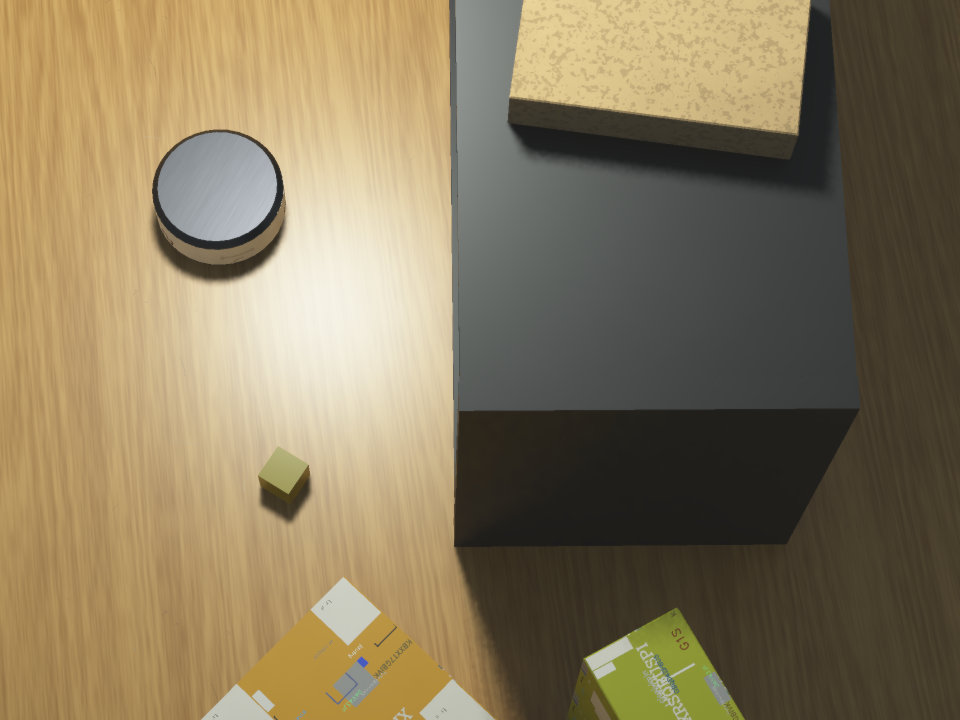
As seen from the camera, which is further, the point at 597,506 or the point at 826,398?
the point at 597,506

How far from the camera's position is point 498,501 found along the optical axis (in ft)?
4.486

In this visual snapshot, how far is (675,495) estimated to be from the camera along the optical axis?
4.464 feet

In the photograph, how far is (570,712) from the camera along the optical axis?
139.4 cm

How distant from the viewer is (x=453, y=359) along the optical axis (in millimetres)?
1485

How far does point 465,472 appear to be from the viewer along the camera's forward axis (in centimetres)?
131.2

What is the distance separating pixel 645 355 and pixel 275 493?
1.102ft

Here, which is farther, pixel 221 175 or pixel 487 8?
pixel 221 175

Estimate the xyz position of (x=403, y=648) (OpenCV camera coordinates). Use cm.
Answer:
(-4.6, 17.5, 141.0)

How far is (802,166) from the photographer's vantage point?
1.262 meters

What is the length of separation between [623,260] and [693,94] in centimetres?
9.6

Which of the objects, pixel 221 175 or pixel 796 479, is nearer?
pixel 796 479

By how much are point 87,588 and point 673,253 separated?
449mm

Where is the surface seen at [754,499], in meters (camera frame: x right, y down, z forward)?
(0.162, 0.082, 1.371)

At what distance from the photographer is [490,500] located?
1.365 metres

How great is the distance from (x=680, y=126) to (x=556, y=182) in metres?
0.073

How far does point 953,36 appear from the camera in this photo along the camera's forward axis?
1591mm
